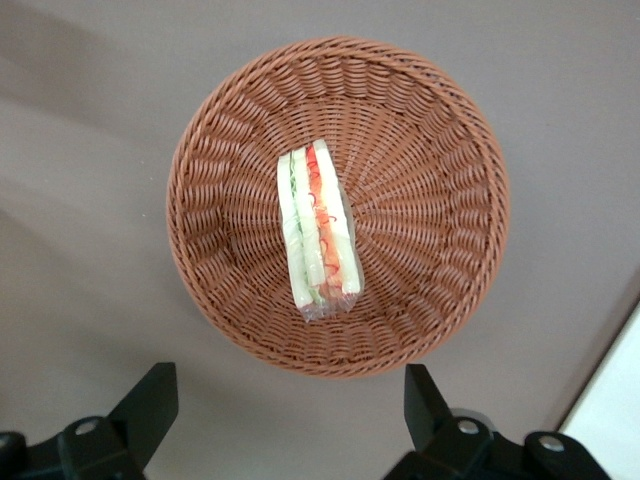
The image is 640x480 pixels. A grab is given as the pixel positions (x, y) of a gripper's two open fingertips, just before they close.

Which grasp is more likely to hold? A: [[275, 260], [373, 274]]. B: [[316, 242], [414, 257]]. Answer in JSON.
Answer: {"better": "A", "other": "finger_hits_object"}

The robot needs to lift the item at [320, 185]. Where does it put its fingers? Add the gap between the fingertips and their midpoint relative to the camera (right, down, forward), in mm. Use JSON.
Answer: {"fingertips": [[277, 258], [366, 245]], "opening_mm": 69, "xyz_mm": [-1, 5, 293]}

